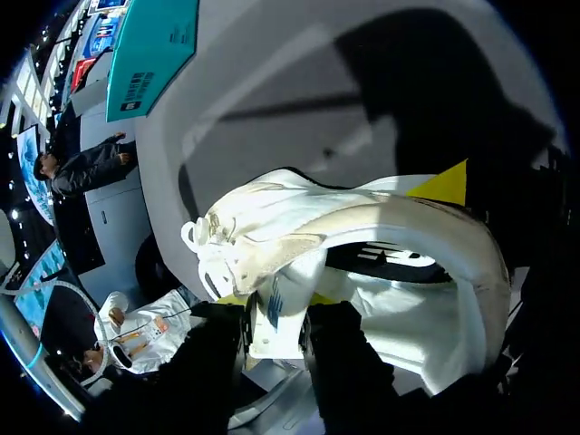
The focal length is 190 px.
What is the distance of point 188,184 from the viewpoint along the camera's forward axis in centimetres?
32.6

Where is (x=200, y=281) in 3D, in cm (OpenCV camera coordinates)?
(-22.5, 17.3, 46.2)

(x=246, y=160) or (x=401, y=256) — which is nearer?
(x=401, y=256)

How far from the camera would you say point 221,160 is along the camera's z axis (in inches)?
9.43

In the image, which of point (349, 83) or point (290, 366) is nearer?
point (349, 83)

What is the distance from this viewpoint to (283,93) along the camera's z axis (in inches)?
6.01

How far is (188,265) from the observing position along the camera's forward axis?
1.574ft

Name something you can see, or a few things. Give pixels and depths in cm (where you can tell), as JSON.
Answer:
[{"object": "white tongue", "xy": [272, 300]}, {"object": "dark insole", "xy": [390, 259], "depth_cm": 10.6}, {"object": "laces", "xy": [213, 237]}]

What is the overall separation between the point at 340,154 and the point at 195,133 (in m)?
0.24

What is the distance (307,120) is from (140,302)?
289.0cm

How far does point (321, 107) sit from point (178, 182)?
0.33 meters

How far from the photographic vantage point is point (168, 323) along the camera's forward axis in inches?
33.05

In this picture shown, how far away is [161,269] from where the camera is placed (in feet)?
6.90

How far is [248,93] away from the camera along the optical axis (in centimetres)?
17.5

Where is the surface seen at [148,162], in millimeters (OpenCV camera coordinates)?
(-451, -180, 501)

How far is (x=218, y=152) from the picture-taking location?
23.7cm

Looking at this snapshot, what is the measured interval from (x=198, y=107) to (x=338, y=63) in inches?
8.59

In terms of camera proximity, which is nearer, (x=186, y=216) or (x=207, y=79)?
(x=207, y=79)
